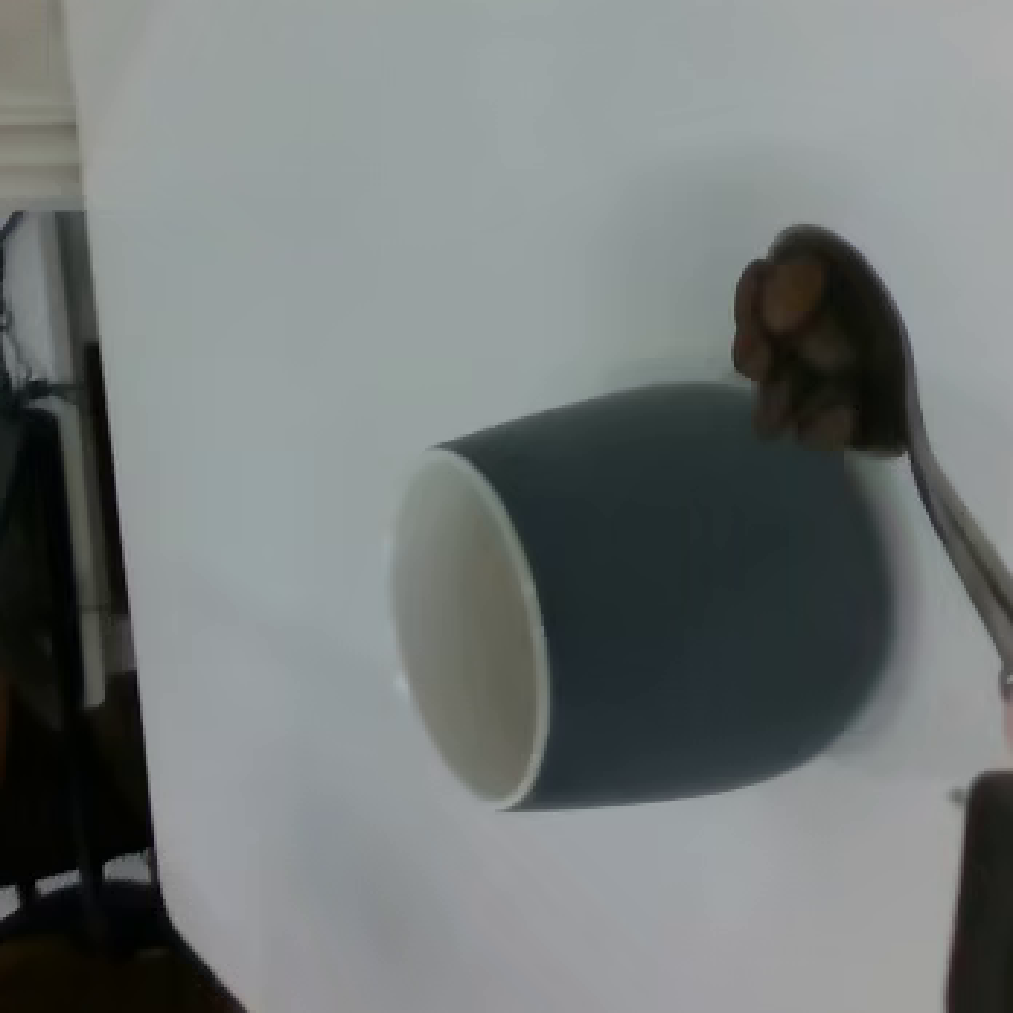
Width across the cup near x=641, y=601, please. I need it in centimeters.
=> 11.0cm wide.
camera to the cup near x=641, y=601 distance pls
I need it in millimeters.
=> 348mm, roughly.
